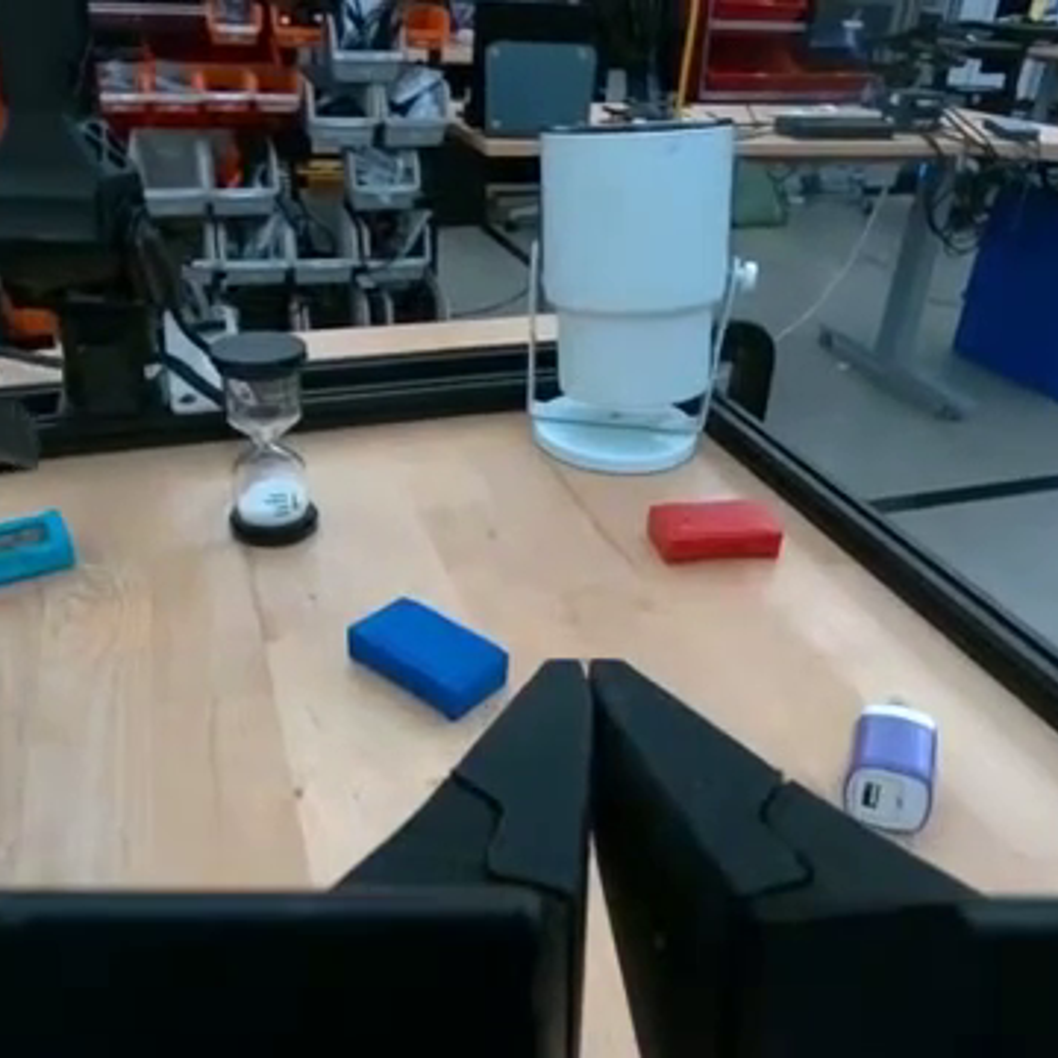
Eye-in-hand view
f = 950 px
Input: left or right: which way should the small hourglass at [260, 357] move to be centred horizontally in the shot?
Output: Right
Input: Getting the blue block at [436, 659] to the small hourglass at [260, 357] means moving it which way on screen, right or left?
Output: Left
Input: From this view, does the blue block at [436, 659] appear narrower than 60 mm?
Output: Yes
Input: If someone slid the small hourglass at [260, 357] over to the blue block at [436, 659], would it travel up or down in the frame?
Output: Down
